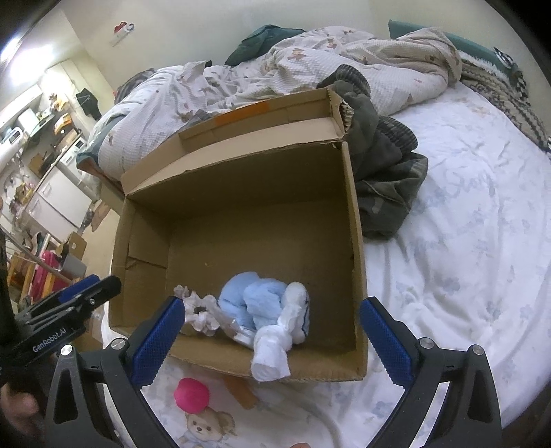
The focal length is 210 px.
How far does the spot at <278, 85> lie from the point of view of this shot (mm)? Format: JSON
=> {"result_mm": 365}
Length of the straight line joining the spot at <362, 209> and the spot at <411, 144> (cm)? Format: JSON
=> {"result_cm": 11.9}
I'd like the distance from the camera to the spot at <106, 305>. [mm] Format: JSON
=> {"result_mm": 336}
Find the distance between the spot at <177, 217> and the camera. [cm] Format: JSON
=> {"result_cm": 31.7}
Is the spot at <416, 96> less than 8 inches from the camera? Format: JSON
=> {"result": false}
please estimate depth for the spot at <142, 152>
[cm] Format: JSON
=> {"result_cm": 41.6}
